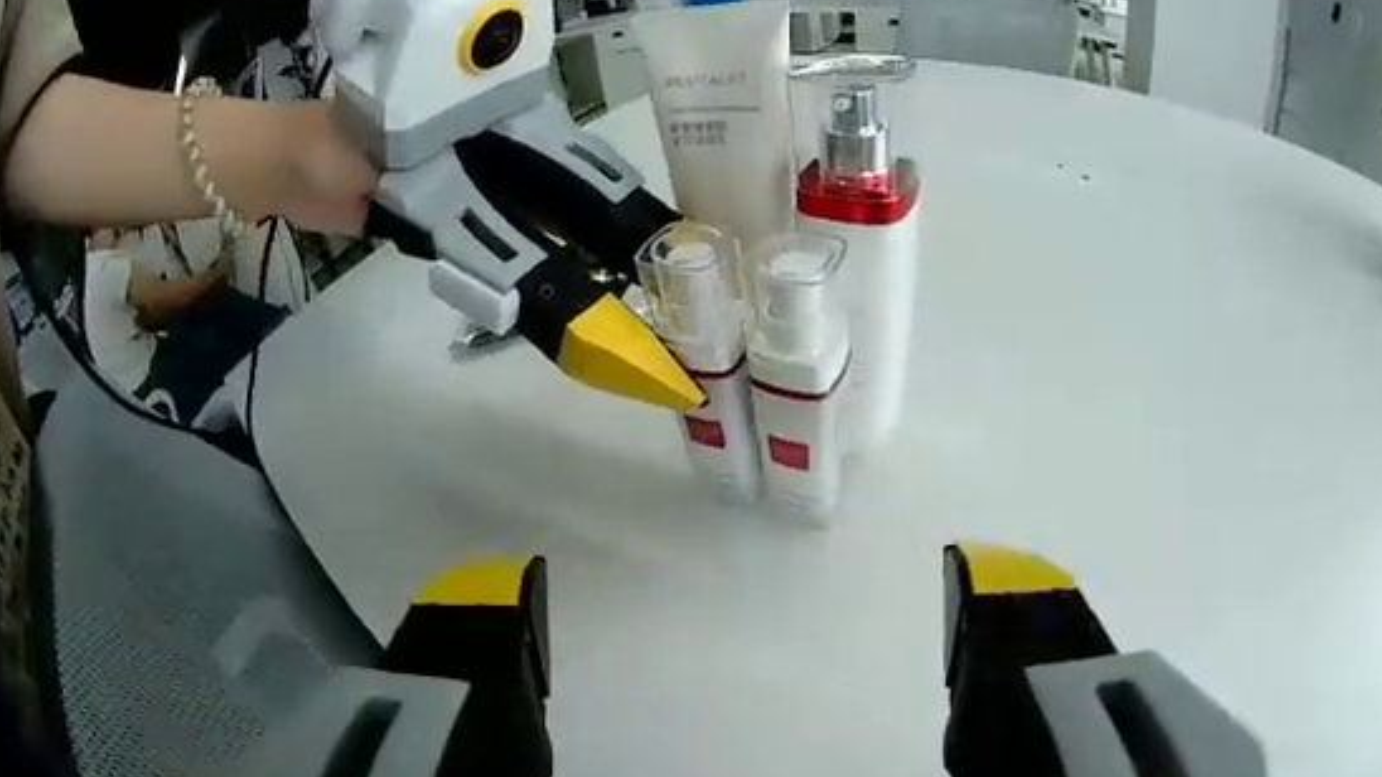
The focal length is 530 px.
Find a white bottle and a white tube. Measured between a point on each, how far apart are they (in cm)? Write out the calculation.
White bottle: pixel (803, 336), depth ≈ 15.1 cm
White tube: pixel (717, 59), depth ≈ 16.9 cm
Gap across the image ≈ 9.9 cm
Depth gap = 16.9 − 15.1 = 1.8 cm
Distance = √(gap across the image² + depth gap²) = √(9.9² + 1.8²) = 10.1 cm
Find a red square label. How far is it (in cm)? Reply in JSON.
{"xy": [790, 455], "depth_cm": 17.8}
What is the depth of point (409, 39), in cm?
11.5
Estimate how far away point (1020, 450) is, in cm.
22.0
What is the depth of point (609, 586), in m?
0.193
